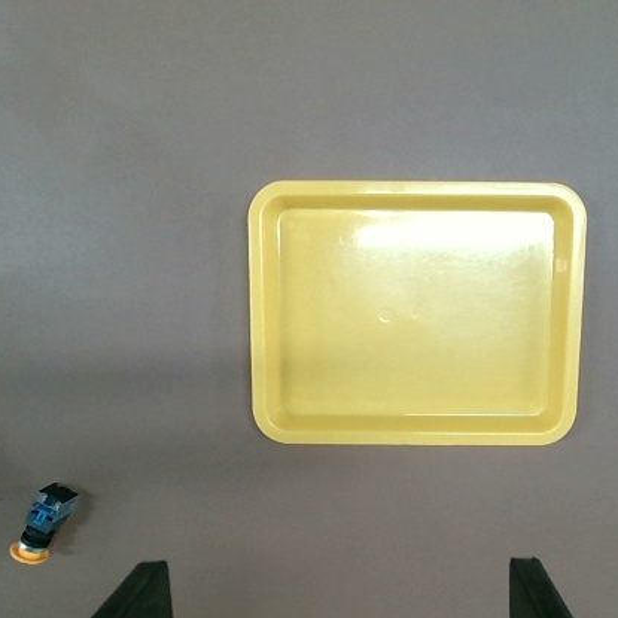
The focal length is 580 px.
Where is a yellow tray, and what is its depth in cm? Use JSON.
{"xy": [416, 304], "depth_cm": 60.3}
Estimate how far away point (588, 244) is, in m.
0.591
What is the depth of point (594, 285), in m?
0.597
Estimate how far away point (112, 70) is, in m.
0.576
